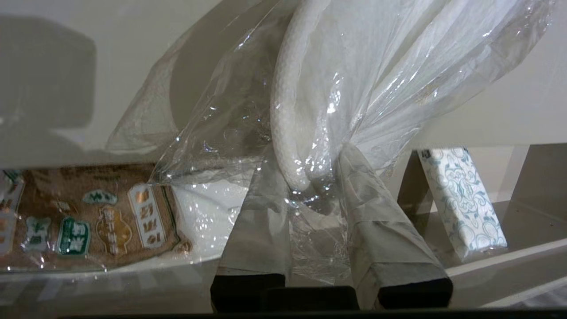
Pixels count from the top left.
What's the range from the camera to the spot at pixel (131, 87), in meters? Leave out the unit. 0.162
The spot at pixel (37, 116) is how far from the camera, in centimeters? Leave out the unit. 14.8
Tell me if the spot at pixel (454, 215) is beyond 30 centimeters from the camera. Yes.
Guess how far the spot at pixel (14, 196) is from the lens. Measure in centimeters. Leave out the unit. 28.8
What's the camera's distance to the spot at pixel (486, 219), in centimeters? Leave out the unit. 46.9
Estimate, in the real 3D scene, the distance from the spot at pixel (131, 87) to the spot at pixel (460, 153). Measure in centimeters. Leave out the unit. 52.3
